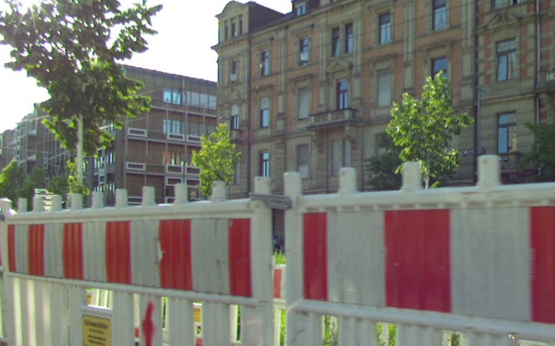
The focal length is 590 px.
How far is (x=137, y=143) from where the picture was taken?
8.24 ft

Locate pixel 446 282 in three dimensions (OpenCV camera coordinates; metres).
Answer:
(4.02, 2.53, 13.61)

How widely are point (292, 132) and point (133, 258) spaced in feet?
60.9

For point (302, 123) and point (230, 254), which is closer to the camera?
point (230, 254)

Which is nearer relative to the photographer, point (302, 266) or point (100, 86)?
point (100, 86)

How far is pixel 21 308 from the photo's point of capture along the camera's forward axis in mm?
8742

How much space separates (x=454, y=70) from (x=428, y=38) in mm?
113

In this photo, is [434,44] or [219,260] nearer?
[434,44]

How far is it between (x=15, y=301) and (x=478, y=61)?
8.89m

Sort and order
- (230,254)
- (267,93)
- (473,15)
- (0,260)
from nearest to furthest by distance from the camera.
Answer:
(473,15) → (0,260) → (230,254) → (267,93)

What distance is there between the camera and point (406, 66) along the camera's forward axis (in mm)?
1533

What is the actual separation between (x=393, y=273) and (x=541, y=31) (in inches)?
569

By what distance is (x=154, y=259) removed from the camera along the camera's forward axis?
85.7 ft

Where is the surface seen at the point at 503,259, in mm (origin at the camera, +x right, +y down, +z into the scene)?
(11712, 4376, 29603)

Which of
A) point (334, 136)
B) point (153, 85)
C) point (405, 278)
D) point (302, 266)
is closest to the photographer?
point (153, 85)

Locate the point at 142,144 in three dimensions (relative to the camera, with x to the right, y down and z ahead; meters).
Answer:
(-0.54, -0.11, 2.46)

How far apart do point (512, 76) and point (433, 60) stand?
0.72 ft

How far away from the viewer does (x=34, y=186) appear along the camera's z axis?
7101 cm

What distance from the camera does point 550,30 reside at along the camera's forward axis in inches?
51.4

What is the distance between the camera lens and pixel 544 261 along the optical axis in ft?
76.4

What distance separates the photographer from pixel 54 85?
9.29m

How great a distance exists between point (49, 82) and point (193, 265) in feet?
50.8

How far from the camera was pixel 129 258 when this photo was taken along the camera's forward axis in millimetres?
26681
